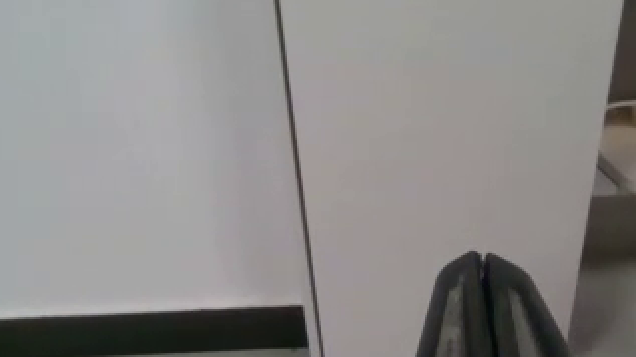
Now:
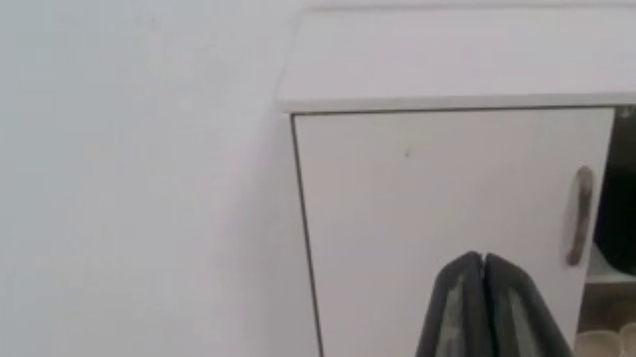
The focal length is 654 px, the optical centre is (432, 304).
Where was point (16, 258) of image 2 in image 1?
out of view
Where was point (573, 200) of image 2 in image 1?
out of view
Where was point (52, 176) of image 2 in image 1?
out of view
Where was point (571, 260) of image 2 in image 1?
out of view
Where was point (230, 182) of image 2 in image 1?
out of view
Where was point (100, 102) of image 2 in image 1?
out of view
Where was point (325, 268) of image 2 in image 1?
out of view
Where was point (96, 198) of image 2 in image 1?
out of view
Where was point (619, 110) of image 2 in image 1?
out of view
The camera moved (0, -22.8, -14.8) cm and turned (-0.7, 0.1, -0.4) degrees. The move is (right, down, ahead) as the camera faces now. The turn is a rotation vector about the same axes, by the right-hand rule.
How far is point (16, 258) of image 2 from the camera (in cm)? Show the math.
In image 1: out of view, so can't triangulate
Depth by eye ≈ 75.0 cm
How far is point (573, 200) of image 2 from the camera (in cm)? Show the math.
In image 1: out of view, so can't triangulate
Depth by eye ≈ 50.1 cm
